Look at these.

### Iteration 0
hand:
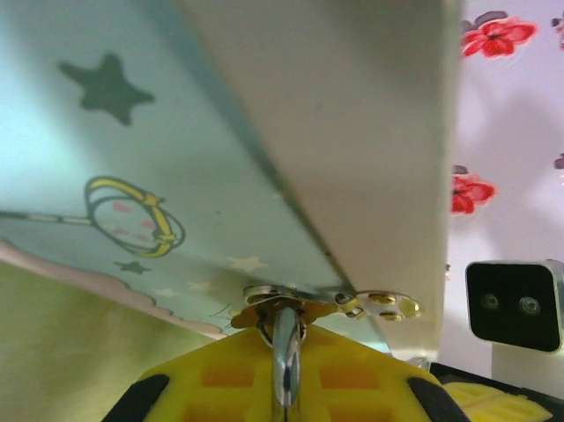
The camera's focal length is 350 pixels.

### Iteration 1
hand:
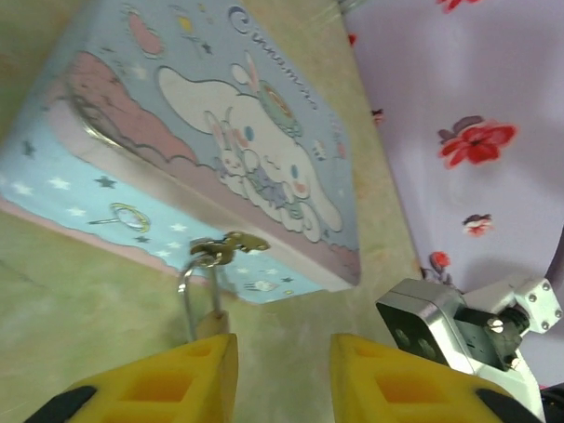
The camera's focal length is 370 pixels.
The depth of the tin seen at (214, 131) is fifteen centimetres.
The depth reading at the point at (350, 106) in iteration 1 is fifty-six centimetres.
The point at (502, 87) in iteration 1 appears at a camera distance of sixty centimetres.
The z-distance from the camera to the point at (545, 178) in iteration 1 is fifty-seven centimetres.
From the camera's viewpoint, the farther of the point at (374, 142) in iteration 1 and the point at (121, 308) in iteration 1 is the point at (374, 142) in iteration 1.
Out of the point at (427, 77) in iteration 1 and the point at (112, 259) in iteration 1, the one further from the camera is the point at (427, 77) in iteration 1.
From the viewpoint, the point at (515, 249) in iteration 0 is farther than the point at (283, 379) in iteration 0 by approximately forty-eight centimetres.
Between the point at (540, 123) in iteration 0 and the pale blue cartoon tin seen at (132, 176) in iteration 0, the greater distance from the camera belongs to the point at (540, 123) in iteration 0.
